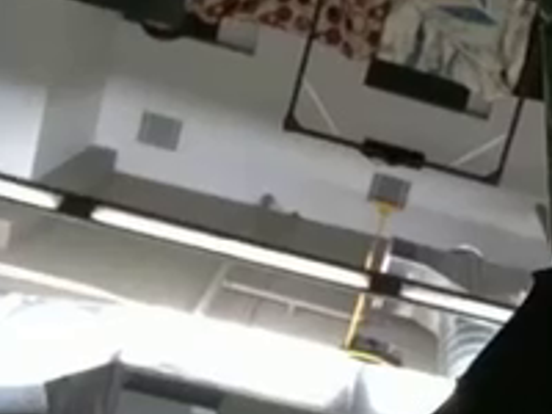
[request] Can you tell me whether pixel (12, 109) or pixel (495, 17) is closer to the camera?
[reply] pixel (495, 17)
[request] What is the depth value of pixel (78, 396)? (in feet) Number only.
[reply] 10.4
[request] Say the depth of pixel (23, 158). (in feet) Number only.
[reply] 13.6
